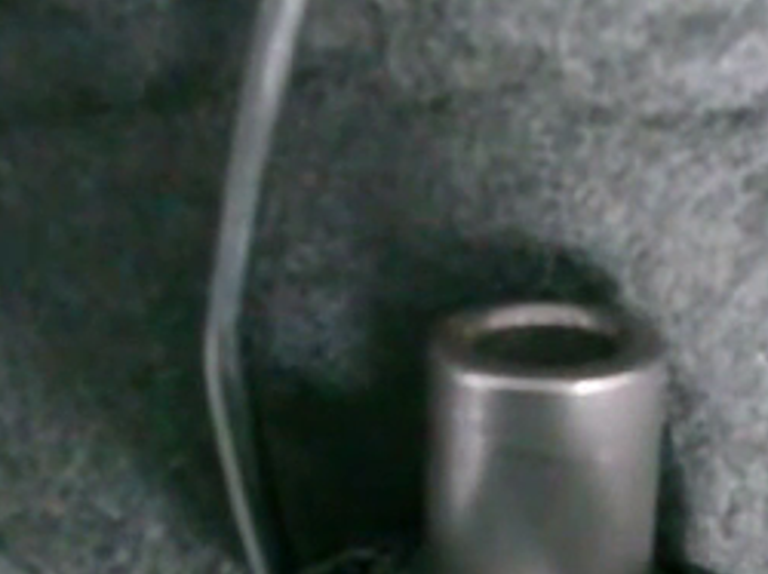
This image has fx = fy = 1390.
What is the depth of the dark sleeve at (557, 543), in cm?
12.7
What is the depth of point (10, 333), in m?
0.147
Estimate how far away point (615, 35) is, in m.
0.138
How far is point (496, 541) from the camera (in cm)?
12.1
